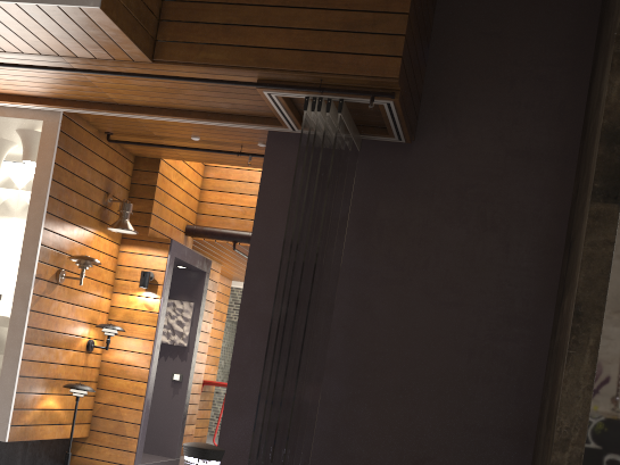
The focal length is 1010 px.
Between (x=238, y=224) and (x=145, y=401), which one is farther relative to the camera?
(x=238, y=224)

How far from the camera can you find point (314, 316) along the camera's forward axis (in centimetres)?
661

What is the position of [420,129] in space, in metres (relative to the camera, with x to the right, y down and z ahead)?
(0.80, -0.75, 7.68)

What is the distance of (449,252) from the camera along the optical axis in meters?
7.49

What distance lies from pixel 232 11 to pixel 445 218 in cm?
219

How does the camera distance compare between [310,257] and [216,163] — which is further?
[216,163]

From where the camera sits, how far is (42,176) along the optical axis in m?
8.00

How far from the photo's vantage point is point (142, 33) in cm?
642

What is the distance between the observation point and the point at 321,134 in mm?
6751

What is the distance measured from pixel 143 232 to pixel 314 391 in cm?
327

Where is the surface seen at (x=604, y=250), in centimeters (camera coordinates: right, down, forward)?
(149, 10, 535)

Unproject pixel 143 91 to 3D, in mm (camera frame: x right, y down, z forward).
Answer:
(-1203, -1019, 7345)

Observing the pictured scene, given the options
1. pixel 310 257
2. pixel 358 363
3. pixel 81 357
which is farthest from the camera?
pixel 81 357

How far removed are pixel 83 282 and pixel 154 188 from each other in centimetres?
129

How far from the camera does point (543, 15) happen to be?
7.67 metres

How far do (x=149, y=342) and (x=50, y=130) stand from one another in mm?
2370

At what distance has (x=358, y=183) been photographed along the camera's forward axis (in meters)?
7.69

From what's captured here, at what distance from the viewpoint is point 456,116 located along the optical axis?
7.65m

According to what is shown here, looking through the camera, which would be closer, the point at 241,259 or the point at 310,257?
the point at 310,257

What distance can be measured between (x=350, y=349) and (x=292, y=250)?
1.29 m

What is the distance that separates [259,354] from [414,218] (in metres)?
1.52

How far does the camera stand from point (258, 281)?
7.69 metres

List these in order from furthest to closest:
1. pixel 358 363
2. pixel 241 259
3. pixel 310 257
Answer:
pixel 241 259 > pixel 358 363 > pixel 310 257
